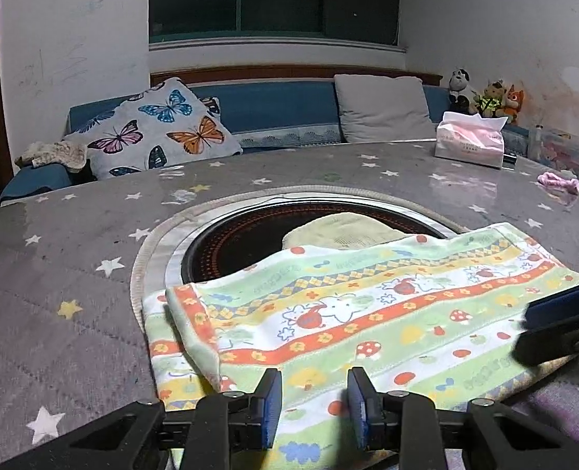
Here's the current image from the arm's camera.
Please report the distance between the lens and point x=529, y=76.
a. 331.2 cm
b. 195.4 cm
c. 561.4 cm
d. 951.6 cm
b. 195.4 cm
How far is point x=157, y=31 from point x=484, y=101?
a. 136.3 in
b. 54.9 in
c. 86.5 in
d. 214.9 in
c. 86.5 in
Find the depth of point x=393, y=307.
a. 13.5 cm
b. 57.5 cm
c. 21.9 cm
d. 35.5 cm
c. 21.9 cm
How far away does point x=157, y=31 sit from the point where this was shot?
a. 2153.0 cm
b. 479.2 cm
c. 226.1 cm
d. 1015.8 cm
c. 226.1 cm
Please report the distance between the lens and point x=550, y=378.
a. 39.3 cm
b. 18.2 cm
b. 18.2 cm
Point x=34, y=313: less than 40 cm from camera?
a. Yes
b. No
a. Yes
